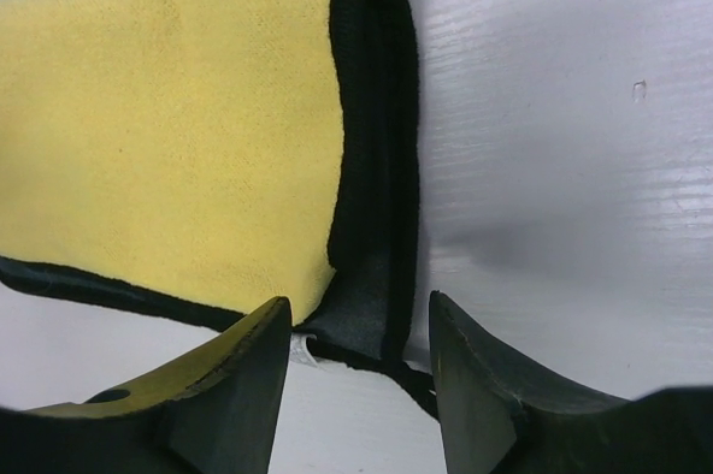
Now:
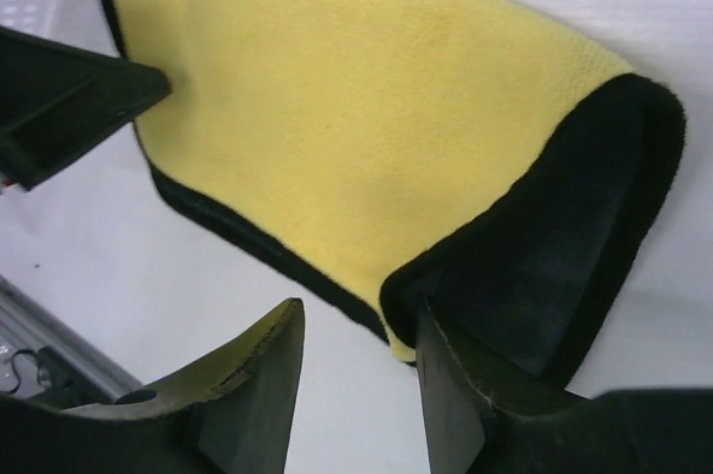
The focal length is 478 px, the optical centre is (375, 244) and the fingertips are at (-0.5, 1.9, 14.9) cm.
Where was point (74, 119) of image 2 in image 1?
out of view
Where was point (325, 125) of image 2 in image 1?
[118, 149]
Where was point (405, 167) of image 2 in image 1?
[198, 160]
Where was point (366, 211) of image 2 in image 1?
[186, 217]
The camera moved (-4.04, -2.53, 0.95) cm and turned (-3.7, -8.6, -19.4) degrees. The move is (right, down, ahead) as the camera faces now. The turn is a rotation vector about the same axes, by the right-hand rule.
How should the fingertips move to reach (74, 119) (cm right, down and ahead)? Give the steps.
In image 1: out of view, so can't triangulate
Depth by eye ≈ 21.1 cm
Right of the camera ≈ -13.5 cm
Down from the camera ≈ -5.6 cm
From the fingertips = (right, down, depth) - fingertips = (-13.5, -5.6, 21.1) - (-0.5, 1.9, 14.9) = (-13.0, -7.5, 6.2) cm
Between the fingers? no
